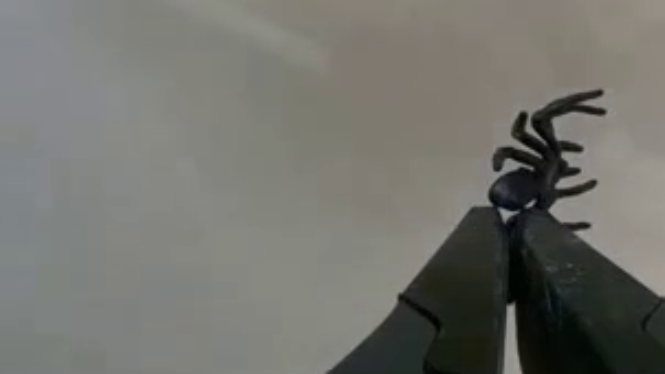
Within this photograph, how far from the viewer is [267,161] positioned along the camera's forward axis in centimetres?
19.8

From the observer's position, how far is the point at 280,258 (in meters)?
0.205

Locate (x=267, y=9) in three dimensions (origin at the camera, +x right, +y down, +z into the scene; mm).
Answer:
(-16, -46, 187)

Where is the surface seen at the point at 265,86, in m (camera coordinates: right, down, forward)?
(-0.017, -0.027, 0.193)

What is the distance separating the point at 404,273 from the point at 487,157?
0.040 meters

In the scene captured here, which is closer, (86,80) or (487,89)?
(487,89)

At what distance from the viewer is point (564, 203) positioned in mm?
183

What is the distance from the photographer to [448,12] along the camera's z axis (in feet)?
0.580

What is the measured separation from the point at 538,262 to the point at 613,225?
108mm

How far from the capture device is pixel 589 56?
17.1 cm

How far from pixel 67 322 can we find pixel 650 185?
16.9 cm

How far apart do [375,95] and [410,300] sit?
116 mm

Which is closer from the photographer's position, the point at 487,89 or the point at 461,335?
the point at 461,335

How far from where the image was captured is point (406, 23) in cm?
18.0

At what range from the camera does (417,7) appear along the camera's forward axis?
178 millimetres

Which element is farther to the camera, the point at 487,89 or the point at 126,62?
the point at 126,62

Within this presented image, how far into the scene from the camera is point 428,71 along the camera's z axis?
7.16 inches

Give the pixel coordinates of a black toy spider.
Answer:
(540, 166)
